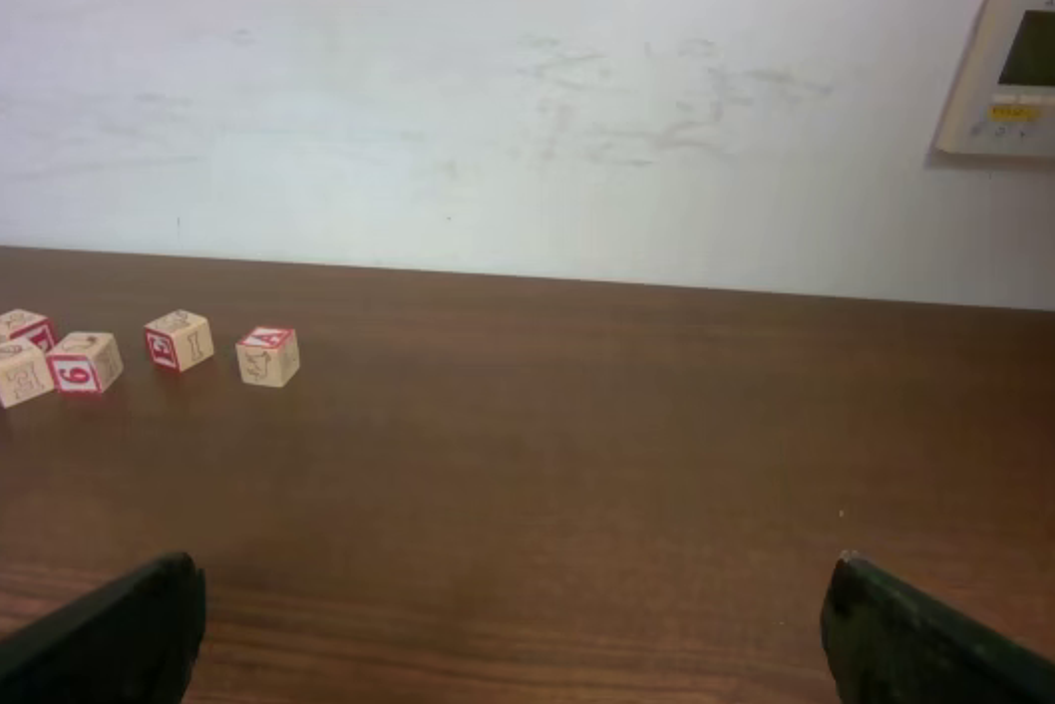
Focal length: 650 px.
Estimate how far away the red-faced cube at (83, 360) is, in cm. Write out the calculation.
True size ≈ 4.1 cm
Endpoints: (75, 334), (94, 393)
Size in the image = √((94 - 75)² + (393 - 334)²) = 62 px
Distance = focal length · true size / size in the image = 650 · 4.1 / 62 = 43.0 cm
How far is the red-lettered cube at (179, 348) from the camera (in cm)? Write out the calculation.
True size ≈ 4.2 cm
Endpoints: (179, 312), (179, 369)
Size in the image = 369 - 312 = 57 px
Distance = focal length · true size / size in the image = 650 · 4.2 / 57 = 47.9 cm
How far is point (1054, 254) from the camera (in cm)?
59.1
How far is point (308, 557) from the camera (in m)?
0.317
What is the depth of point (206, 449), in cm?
38.4
